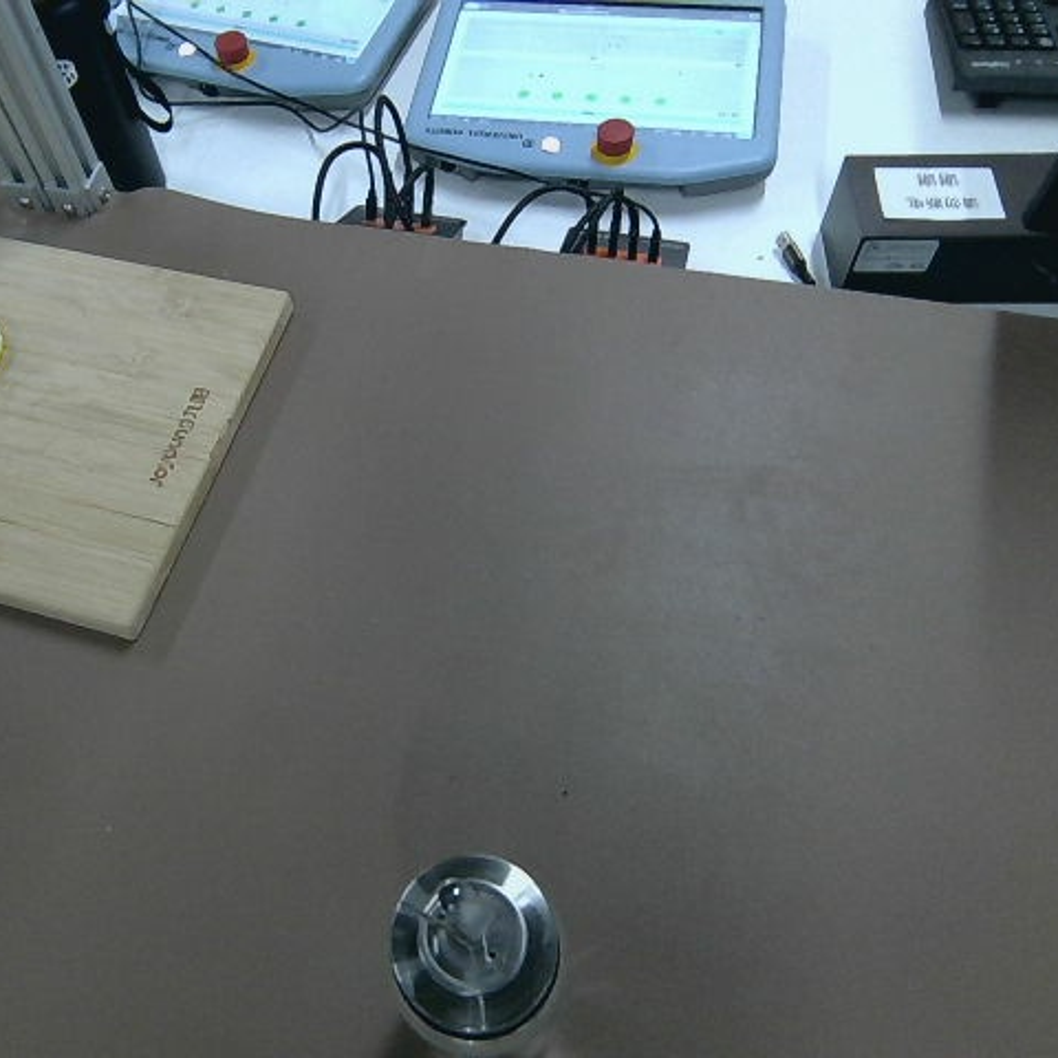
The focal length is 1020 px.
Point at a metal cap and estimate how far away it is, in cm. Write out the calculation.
Location: (474, 937)
Edges: (393, 947), (558, 947)
Span in pixels = 558 - 393 = 165 px
Actual span ≈ 5.0 cm
Distance from the camera = focal length * actual span / span in pixels = 1020 * 5.0 / 165 = 30.9 cm
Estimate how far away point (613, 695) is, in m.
0.512
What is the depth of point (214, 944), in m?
0.469
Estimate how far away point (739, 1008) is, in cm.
43.9
